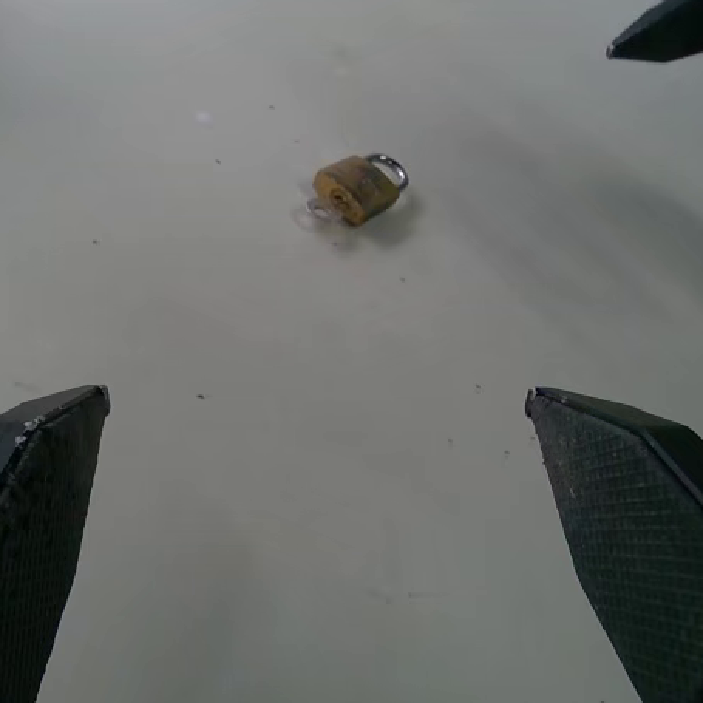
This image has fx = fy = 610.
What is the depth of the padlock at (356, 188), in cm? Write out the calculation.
Physical span ≈ 2.4 cm
Opposite edges: (341, 161), (373, 217)
Apparent span = √((373 - 341)² + (217 - 161)²) = 64 px
Depth = focal length × physical span / apparent span = 610 × 2.4 / 64 = 22.9 cm
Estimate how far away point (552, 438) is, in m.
0.097
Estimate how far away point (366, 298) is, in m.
0.196
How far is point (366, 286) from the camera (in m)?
0.199
